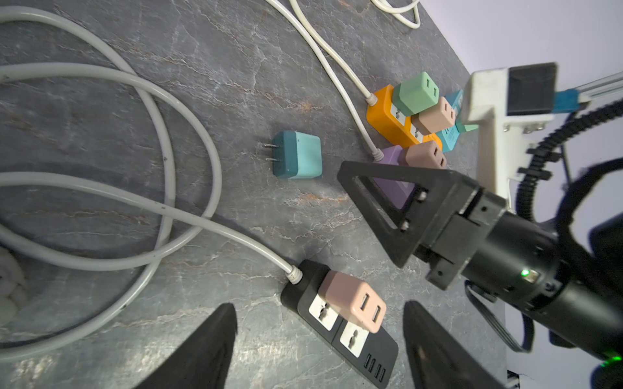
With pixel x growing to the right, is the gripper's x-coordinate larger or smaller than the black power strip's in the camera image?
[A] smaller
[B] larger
A
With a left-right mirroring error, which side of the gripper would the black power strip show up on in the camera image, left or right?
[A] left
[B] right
A
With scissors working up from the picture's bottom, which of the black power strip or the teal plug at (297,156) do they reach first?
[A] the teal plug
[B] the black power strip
B
